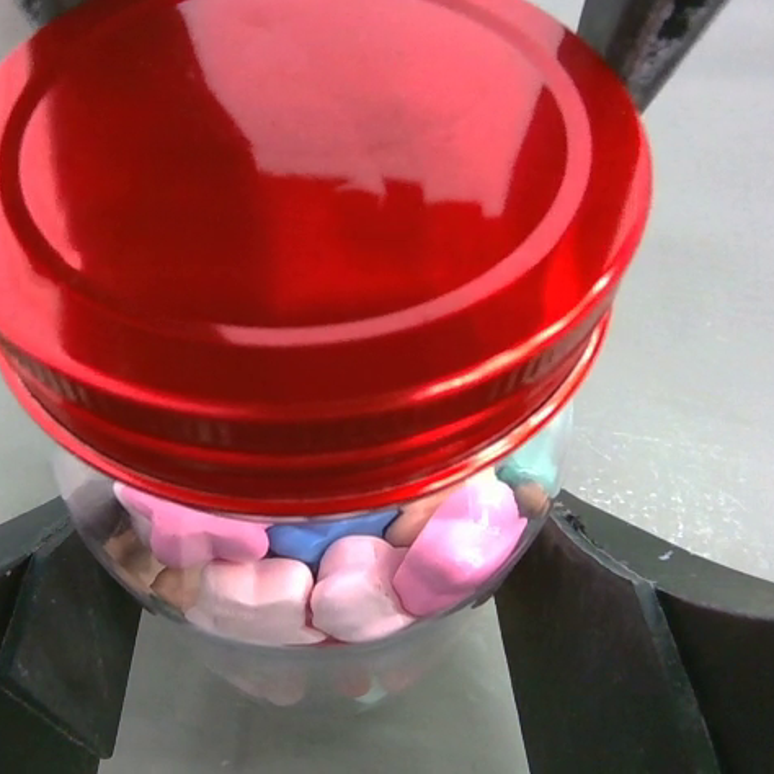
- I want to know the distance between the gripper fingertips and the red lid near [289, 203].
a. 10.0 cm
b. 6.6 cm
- a
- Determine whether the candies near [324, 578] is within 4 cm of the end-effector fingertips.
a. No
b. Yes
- a
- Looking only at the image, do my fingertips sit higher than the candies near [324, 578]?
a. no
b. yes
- b
